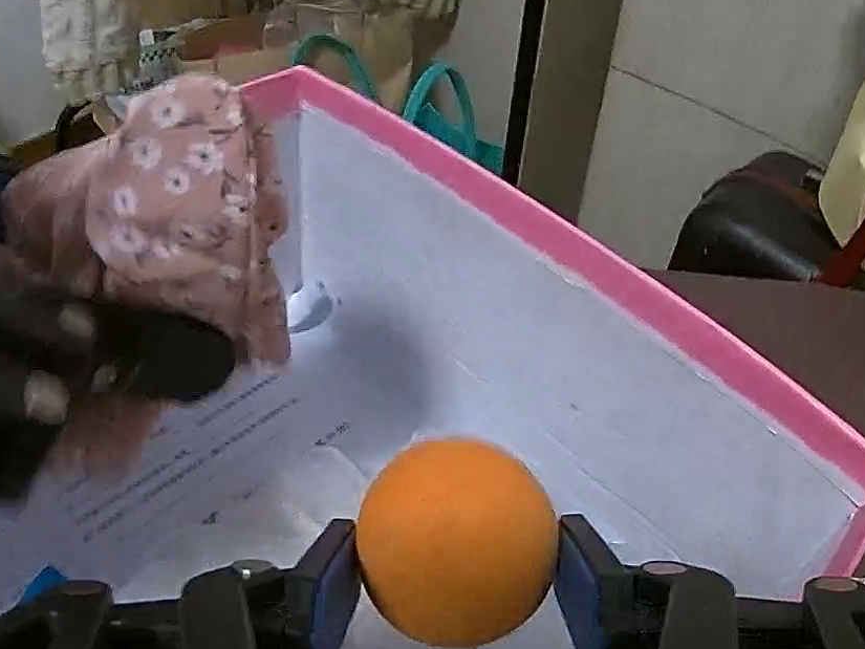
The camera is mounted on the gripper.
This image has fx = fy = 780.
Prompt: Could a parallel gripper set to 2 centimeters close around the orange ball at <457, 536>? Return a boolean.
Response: false

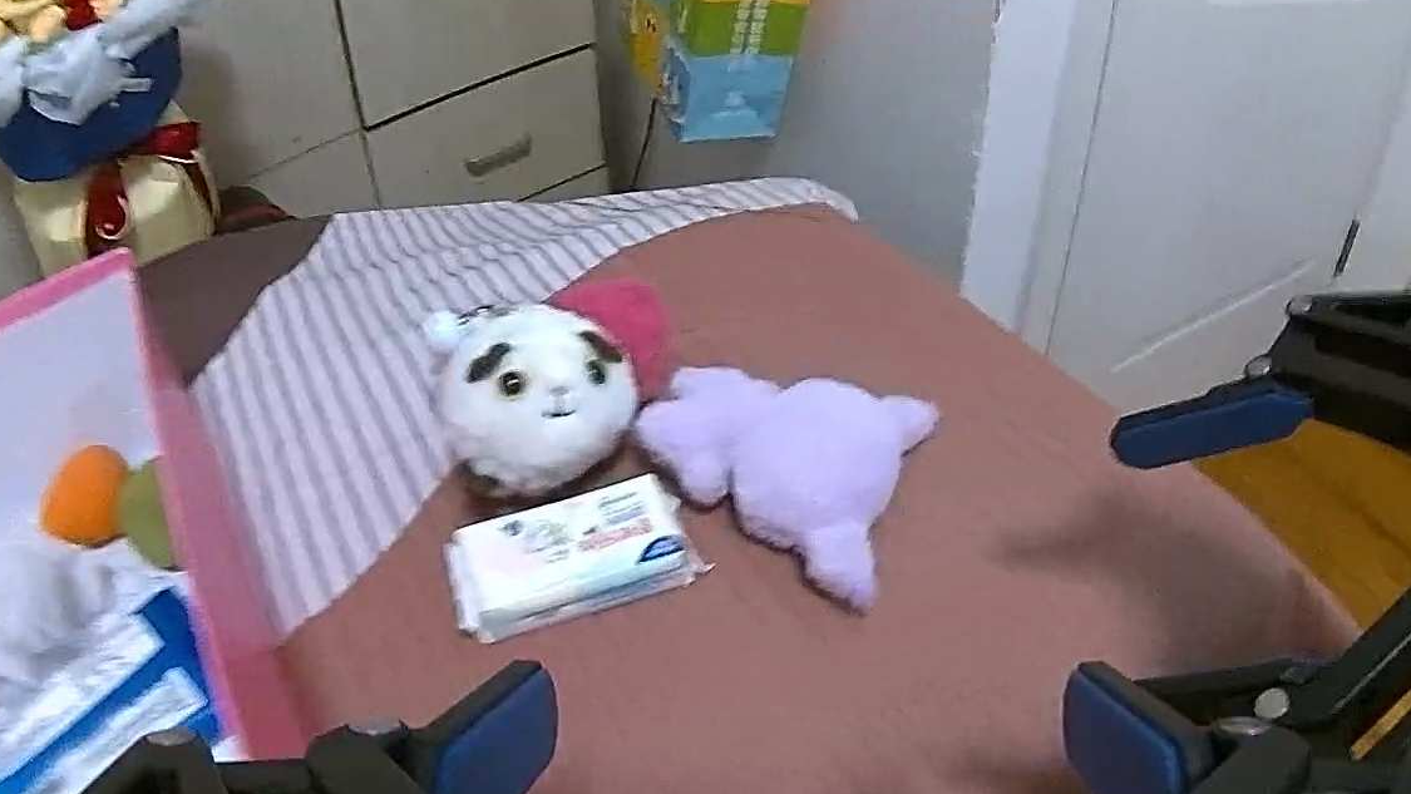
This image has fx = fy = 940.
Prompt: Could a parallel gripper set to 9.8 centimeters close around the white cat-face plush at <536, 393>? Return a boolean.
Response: true

